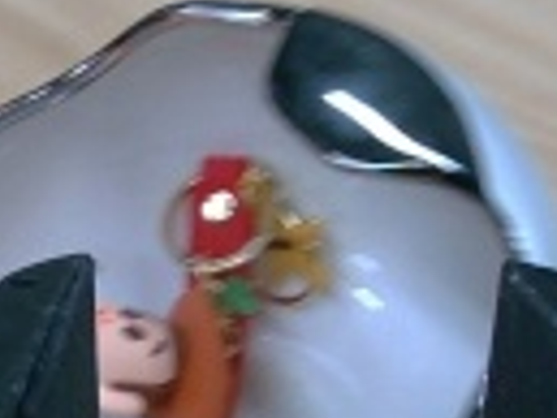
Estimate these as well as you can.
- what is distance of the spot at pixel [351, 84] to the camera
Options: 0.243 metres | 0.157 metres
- 0.157 metres
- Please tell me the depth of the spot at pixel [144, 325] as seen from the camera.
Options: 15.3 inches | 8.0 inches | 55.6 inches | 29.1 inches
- 8.0 inches
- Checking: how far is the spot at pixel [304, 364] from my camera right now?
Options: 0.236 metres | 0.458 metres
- 0.236 metres
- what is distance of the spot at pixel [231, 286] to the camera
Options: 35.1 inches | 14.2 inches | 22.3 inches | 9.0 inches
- 9.0 inches
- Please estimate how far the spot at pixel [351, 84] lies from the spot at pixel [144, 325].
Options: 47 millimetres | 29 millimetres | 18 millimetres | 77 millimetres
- 77 millimetres
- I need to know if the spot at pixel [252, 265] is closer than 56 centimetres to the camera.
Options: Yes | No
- Yes
